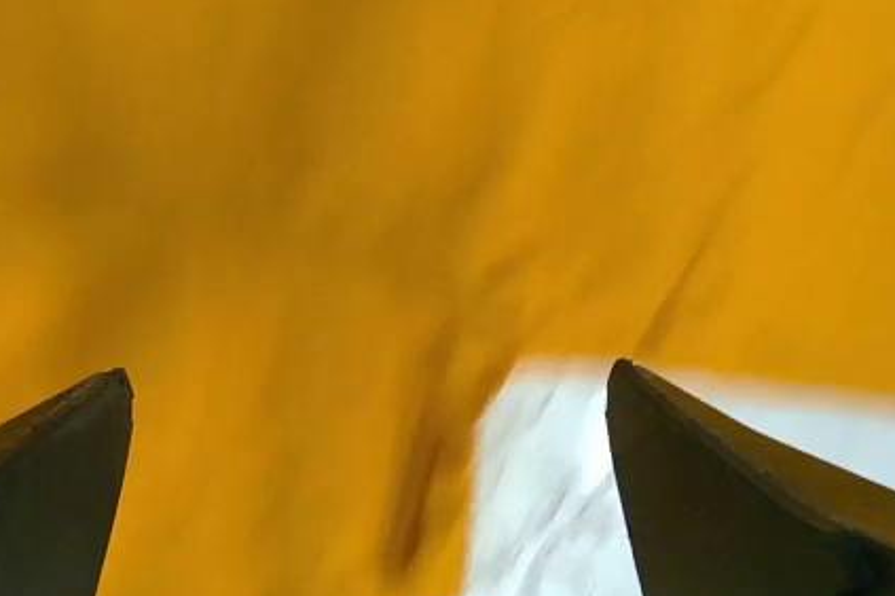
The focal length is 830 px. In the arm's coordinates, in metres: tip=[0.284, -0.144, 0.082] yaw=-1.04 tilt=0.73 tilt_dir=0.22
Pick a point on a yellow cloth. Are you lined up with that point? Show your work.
Yellow cloth: at (299, 98)
Where the gripper would land, going straight down: (307, 323)
Error right in the picture: about -0.001 m
Error up in the picture: about 0.052 m
Picture right, in the arm's axes = (cos(yaw), sin(yaw)) = (cos(-1.04), sin(-1.04)) = (0.506, -0.862)
Picture up, in the arm's axes = (-sin(yaw), cos(yaw)) = (0.862, 0.506)
Move = error right * picture right + error up * picture up = -0.001 * (0.506, -0.862) + 0.052 * (0.862, 0.506) = (0.044, 0.027) m
Target = tip + move = (0.284, -0.144) + (0.044, 0.027) = (0.328, -0.117) m
Length of the move = sqrt(0.044^2 + 0.027^2) = 0.052 m
Lined up (within 0.02 m)? 0.052 >= 0.02, so no
